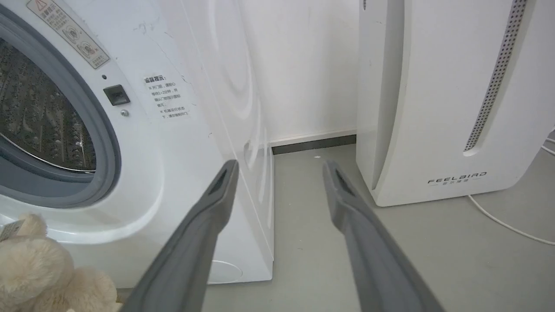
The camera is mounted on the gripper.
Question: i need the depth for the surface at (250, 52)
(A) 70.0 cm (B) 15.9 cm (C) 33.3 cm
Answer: A

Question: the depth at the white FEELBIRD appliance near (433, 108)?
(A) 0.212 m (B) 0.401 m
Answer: B

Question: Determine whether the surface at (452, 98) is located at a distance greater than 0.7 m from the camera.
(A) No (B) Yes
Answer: A

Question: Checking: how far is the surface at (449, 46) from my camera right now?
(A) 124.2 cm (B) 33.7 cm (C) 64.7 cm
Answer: B

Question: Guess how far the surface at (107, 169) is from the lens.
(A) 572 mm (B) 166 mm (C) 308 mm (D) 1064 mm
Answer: C

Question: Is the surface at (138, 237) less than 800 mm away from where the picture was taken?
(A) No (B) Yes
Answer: B

